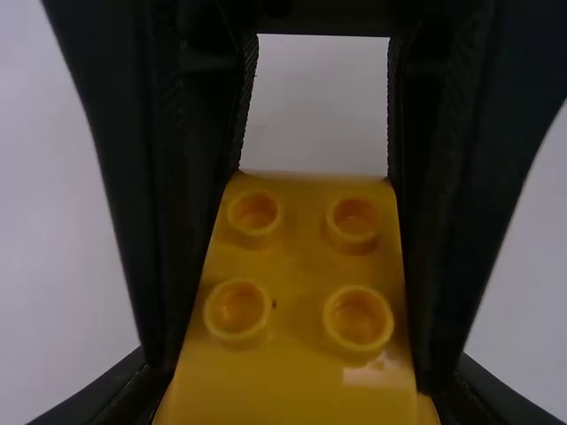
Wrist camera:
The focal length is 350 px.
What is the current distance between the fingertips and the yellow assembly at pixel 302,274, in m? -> The separation between the fingertips and the yellow assembly at pixel 302,274 measures 0.047 metres.
